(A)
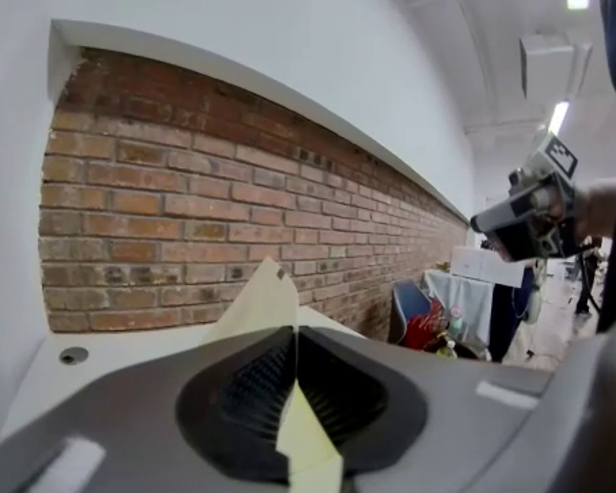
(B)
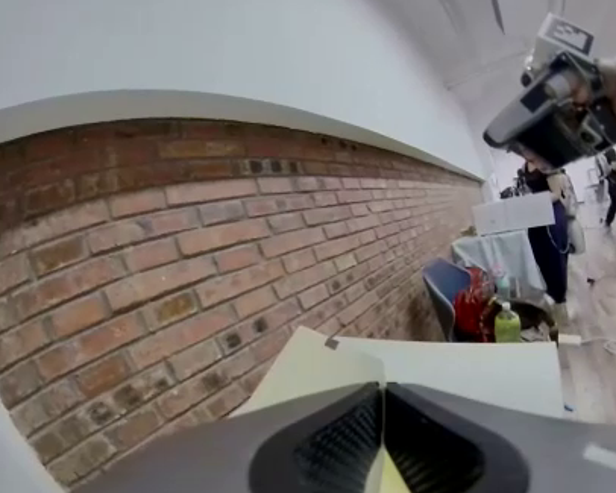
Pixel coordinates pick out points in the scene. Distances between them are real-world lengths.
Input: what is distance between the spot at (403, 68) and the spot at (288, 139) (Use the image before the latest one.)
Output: Close to 94.8 cm.
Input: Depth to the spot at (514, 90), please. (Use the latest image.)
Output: Roughly 274.7 cm from the viewpoint.
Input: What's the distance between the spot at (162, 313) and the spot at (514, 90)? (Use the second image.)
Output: Straight line: 558.8 cm.
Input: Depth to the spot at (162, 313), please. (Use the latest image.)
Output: Somewhere near 45.3 cm.
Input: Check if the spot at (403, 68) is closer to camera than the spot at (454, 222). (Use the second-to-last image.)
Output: yes
